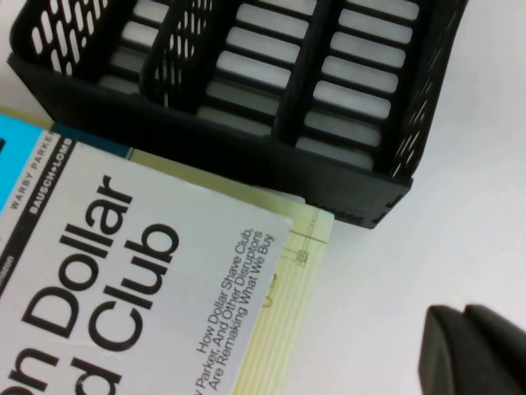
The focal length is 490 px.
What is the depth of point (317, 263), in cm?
24.3
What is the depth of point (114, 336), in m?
0.209
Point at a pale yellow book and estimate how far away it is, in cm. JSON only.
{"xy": [288, 321], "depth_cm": 23.5}
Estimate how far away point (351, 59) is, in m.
0.405
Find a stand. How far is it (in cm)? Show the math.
Location: (246, 156)
Edge pixels: (48, 114), (433, 114)
Size in pixels = 433 - 48 = 385 px
Physical size ≈ 25.0 cm
Depth = focal length × physical size / size in pixels = 490 × 25.0 / 385 = 31.8 cm
